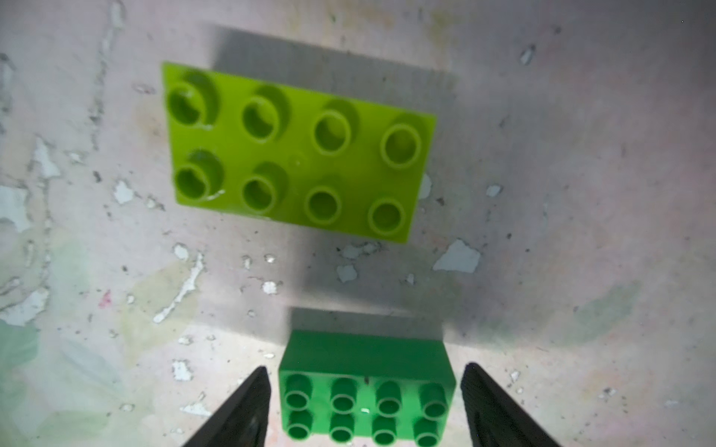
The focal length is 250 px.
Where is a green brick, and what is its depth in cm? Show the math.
Pixel: (282, 152)
Endpoints: (168, 132), (420, 181)
Apparent span = sqrt((420 - 168)^2 + (181 - 132)^2) = 257 px
Real span: about 6.3 cm
Distance from the camera = focal length * real span / apparent span = 250 * 6.3 / 257 = 6.1 cm
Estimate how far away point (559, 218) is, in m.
0.088
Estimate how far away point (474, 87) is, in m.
0.075
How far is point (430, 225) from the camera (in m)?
0.090
